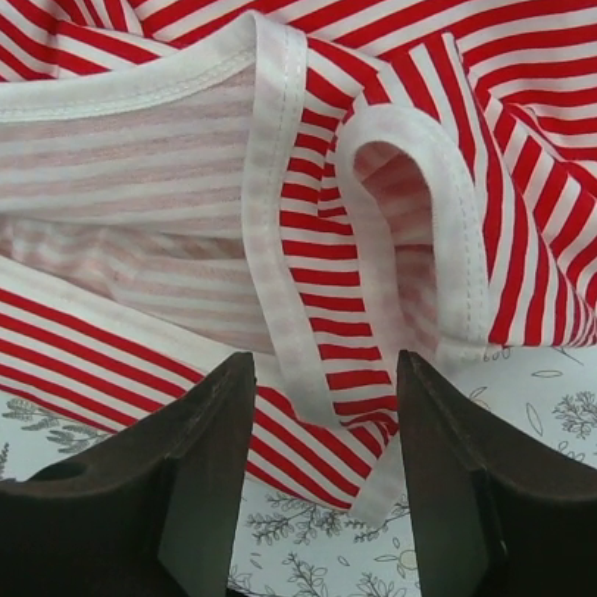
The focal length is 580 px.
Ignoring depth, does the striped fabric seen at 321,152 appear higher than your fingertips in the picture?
yes
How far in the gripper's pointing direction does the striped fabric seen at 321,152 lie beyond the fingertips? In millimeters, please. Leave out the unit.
52
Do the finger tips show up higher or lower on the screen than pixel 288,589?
higher
